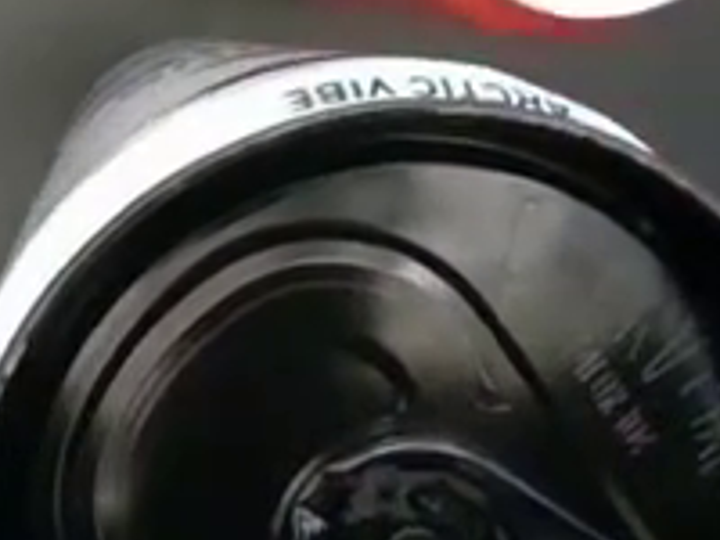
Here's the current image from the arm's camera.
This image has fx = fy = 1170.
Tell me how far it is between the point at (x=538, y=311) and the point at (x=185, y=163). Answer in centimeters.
2.6 centimetres
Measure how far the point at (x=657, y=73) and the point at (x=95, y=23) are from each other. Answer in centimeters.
16.5 centimetres
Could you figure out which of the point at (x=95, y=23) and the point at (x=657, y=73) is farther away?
the point at (x=657, y=73)
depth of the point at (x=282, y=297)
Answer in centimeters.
7.8 centimetres
